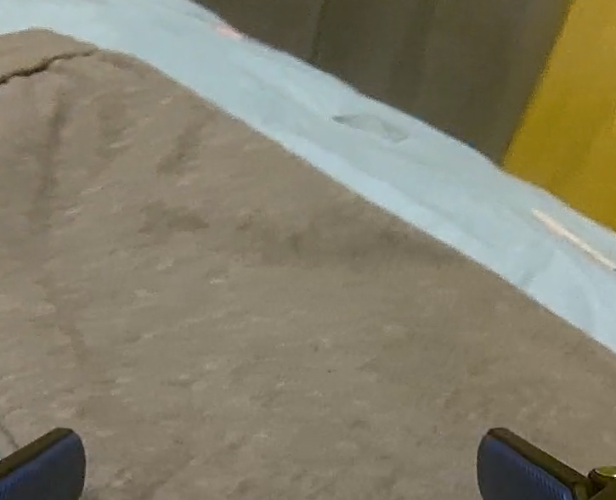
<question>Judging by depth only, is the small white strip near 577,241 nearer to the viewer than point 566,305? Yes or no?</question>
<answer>No.</answer>
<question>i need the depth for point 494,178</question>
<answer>41.7 cm.</answer>
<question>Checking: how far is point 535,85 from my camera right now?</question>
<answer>110.3 cm.</answer>
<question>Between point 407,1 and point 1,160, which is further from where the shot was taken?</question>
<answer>Point 407,1.</answer>
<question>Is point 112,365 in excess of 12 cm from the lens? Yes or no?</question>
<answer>Yes.</answer>
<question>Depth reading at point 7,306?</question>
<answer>20.2 cm.</answer>
